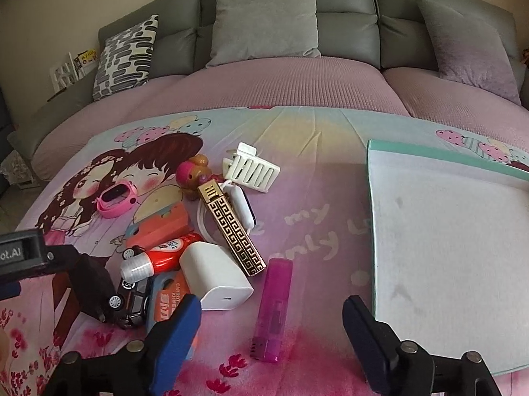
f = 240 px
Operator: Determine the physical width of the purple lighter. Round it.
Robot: 2 centimeters
